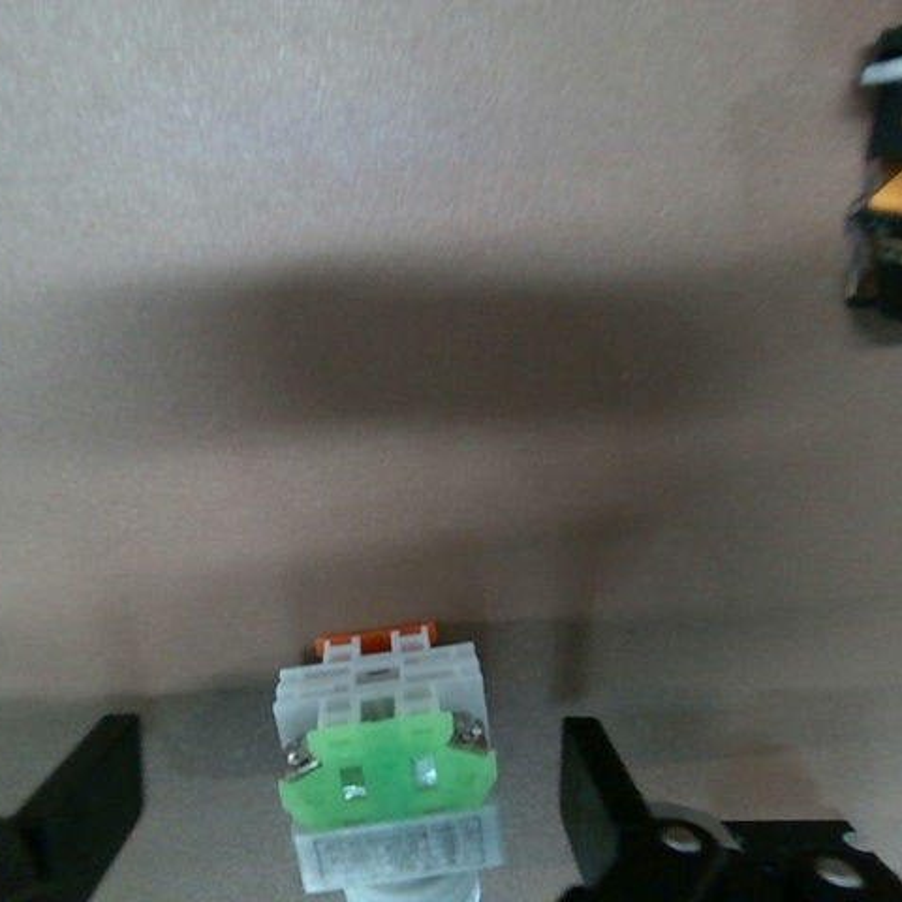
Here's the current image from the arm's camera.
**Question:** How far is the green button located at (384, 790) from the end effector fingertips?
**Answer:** 3.6 cm.

